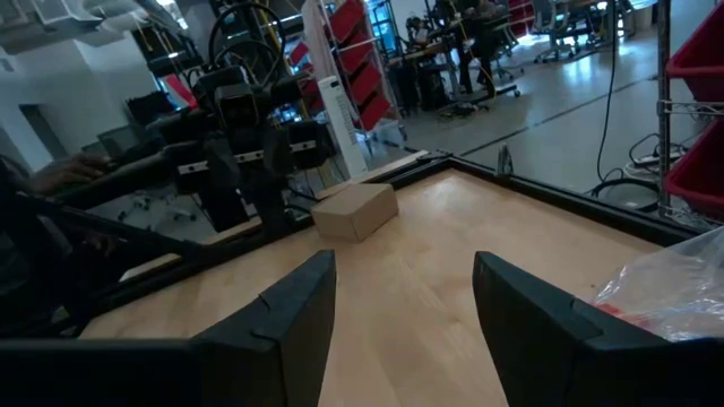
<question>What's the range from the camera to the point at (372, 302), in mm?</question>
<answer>429 mm</answer>
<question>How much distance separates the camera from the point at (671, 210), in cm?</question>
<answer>113.8 cm</answer>
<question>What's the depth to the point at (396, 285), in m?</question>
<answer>0.445 m</answer>
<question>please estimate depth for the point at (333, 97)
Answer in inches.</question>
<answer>113.3 in</answer>
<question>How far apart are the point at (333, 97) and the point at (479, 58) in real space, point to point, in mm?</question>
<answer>2314 mm</answer>
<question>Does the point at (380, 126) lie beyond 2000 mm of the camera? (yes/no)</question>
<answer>Yes</answer>
